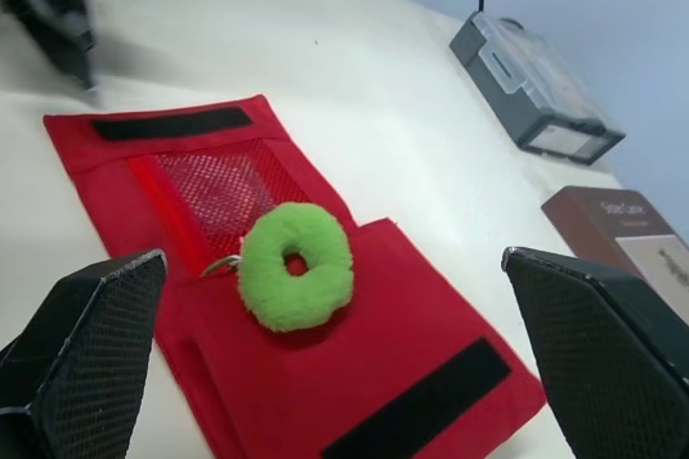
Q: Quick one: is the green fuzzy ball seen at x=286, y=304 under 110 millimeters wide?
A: Yes.
